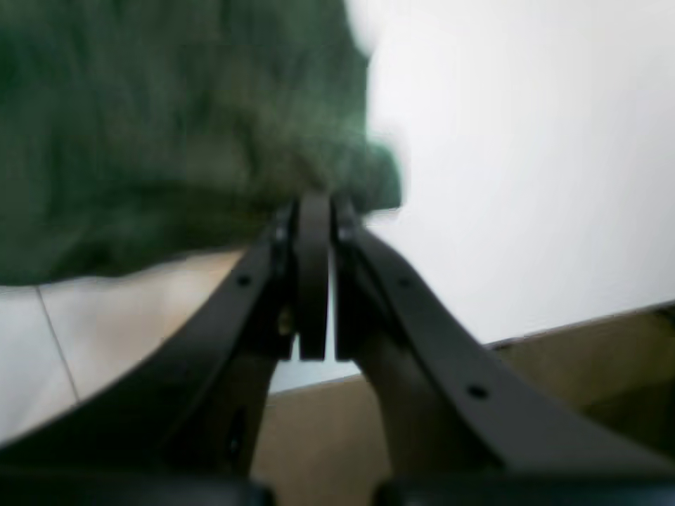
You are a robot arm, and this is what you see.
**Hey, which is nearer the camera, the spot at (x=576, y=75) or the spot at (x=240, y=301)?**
The spot at (x=240, y=301)

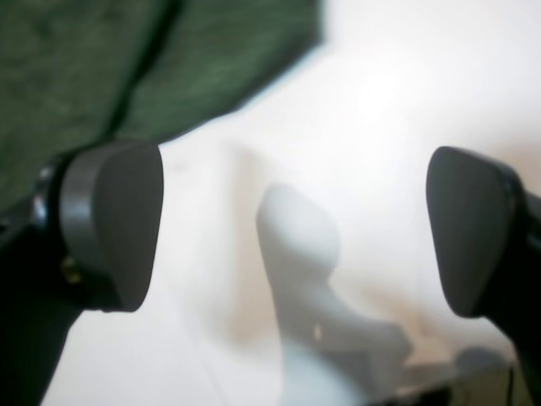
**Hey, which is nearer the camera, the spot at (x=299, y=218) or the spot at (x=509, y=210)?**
The spot at (x=509, y=210)

